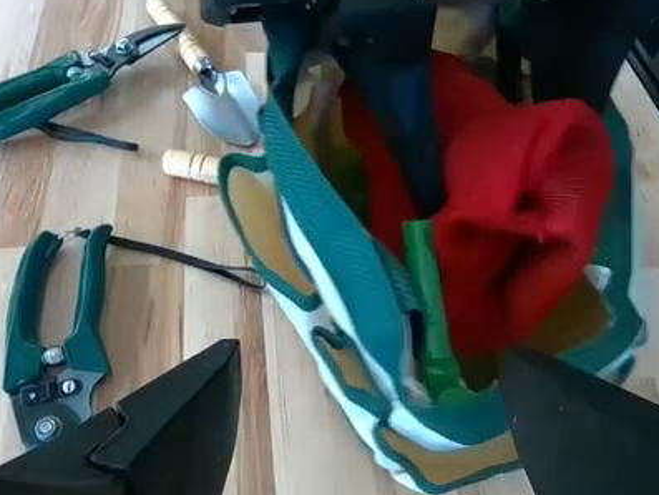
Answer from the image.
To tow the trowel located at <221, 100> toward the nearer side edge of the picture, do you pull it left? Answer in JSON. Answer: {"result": "yes"}
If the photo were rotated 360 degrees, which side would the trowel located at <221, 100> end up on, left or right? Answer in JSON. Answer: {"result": "left"}
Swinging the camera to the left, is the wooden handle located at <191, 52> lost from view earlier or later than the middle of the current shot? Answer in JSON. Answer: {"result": "later"}
